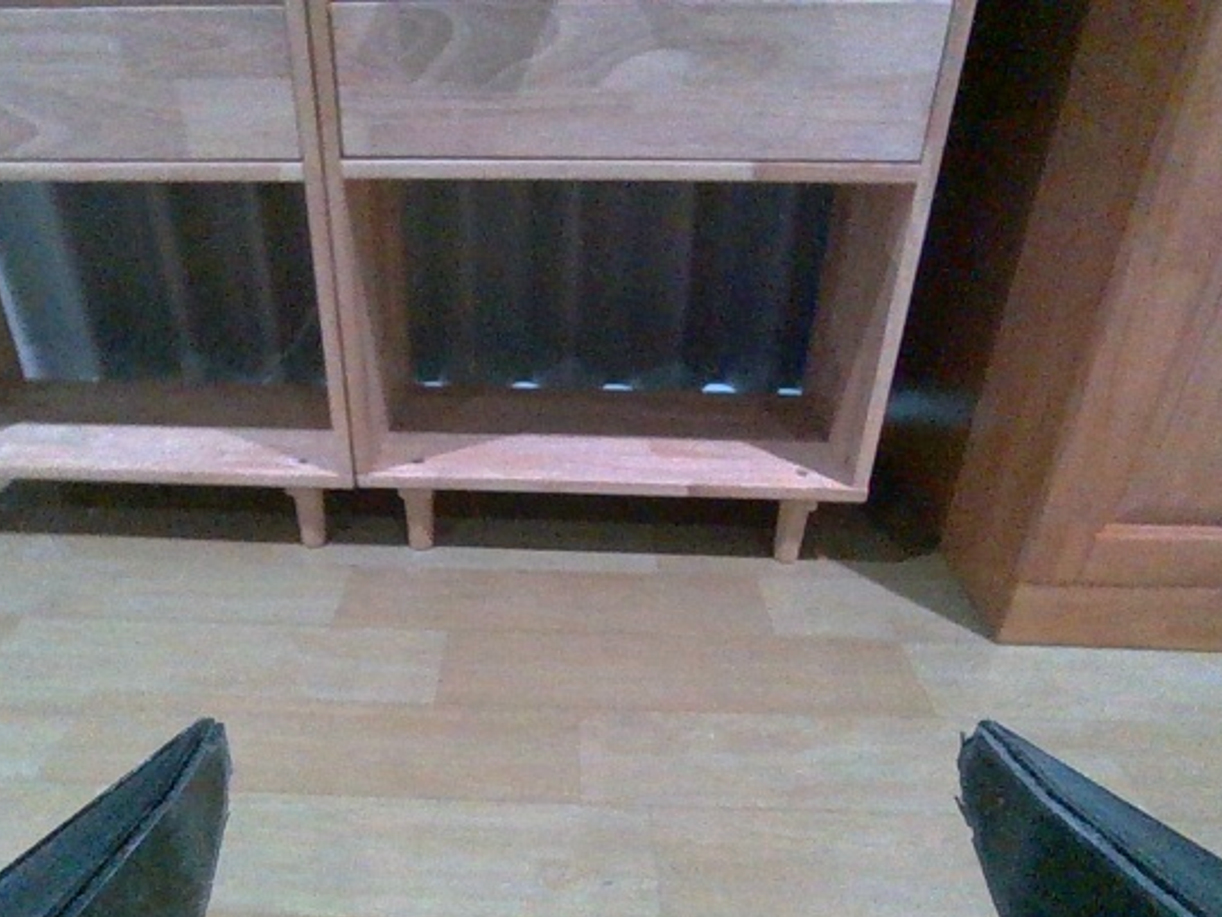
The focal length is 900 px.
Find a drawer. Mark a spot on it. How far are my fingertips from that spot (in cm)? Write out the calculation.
Where the fingertips would meet: pixel (585, 754), depth ≈ 10.0 cm
Drawer: pixel (744, 80), depth ≈ 81.2 cm
Ahead = object depth - fingertip depth = 81.2 - 10.0 = 71.2 cm
Right of the fingertips ≈ 20.1 cm
Down from the fingertips ≈ -45.2 cm
Straight-line distance = sqrt(ahead^2 + right^2 + down^2) = sqrt(71.2^2 + 20.1^2 + (-45.2)^2) = 86.7 cm
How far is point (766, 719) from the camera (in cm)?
88.5
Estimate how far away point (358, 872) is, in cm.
73.1
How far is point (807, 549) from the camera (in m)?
1.14
